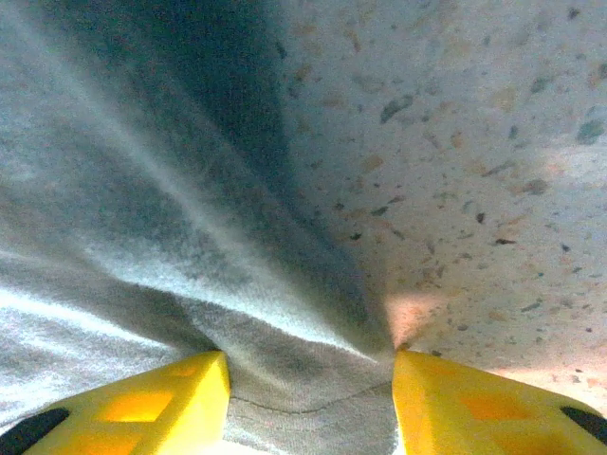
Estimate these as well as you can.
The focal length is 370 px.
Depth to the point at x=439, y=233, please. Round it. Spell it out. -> Three inches.
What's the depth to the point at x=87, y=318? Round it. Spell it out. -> Three inches.
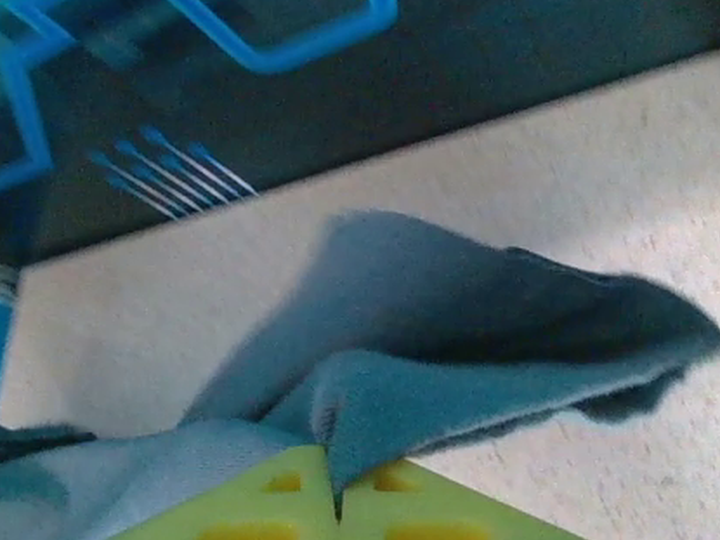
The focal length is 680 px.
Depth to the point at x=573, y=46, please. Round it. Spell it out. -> Nineteen inches.
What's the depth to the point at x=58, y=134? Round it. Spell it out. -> Twenty-three inches.
